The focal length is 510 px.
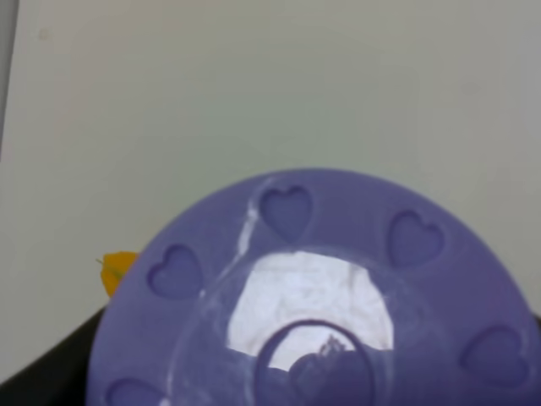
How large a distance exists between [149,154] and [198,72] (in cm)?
6.2

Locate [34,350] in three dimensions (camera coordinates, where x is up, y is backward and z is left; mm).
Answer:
(-109, -374, 170)

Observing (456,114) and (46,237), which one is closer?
(456,114)

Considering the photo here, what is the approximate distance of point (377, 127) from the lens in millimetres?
265

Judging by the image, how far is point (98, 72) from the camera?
0.369 m

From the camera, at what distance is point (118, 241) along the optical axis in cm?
34.4

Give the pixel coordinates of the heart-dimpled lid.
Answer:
(313, 314)

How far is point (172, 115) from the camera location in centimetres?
33.3

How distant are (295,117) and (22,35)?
10.08 inches

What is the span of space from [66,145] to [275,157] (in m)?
0.175

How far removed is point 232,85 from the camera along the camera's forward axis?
1.025 feet

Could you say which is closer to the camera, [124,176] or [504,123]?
[504,123]

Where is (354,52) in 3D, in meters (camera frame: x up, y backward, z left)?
(0.079, -0.276, -0.045)

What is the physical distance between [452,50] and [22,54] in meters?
0.327

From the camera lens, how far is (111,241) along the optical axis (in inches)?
13.69

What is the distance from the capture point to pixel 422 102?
25.5 centimetres

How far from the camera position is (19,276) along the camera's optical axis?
15.29 inches
